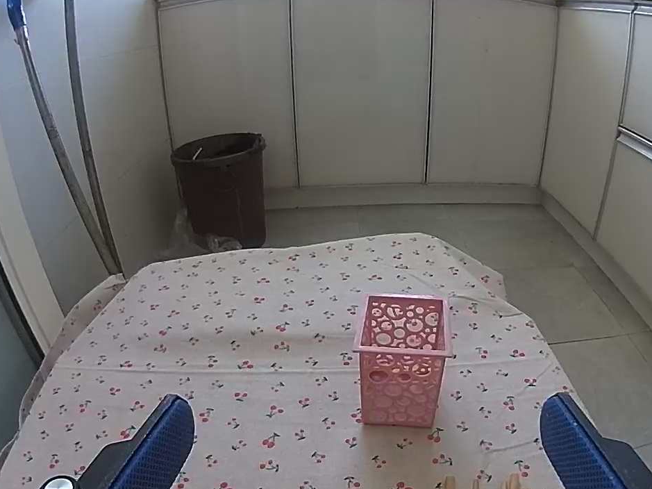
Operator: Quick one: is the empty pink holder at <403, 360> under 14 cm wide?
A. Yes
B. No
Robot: A
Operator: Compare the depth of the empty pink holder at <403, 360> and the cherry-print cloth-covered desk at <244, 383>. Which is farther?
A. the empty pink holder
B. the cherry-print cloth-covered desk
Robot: B
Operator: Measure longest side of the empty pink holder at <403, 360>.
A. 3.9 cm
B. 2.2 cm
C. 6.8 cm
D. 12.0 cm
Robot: D
